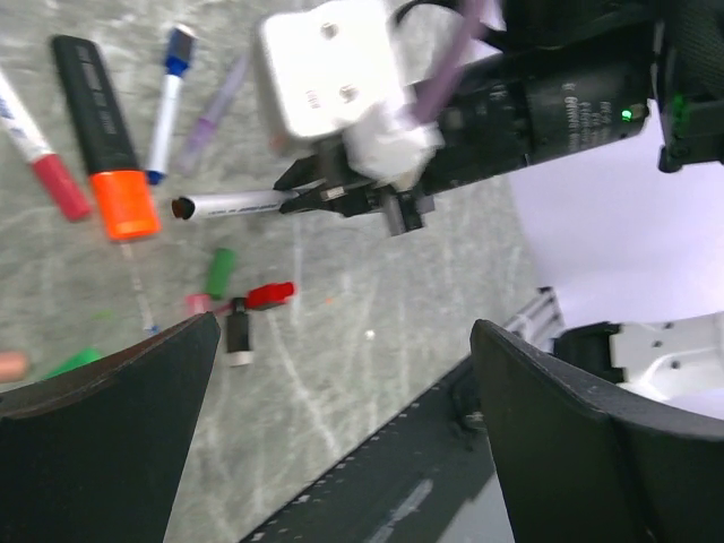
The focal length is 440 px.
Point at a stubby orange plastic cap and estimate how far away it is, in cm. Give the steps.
Pixel: (121, 191)
Edges: (115, 171), (136, 237)
Size in pixels = √((136 - 115)² + (237 - 171)²) = 69 px
Real size ≈ 3.4 cm
Distance = focal length · real size / size in pixels = 440 · 3.4 / 69 = 21.7 cm
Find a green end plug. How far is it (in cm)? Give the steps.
Pixel: (224, 259)
Edges: (212, 297), (227, 249)
Size in pixels = √((227 - 212)² + (297 - 249)²) = 50 px
Real size ≈ 3.1 cm
Distance = focal length · real size / size in pixels = 440 · 3.1 / 50 = 27.3 cm
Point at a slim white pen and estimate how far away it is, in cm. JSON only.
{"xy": [189, 208], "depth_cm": 23.4}
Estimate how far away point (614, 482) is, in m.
0.064
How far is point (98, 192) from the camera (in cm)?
22.0
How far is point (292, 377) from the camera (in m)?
0.302
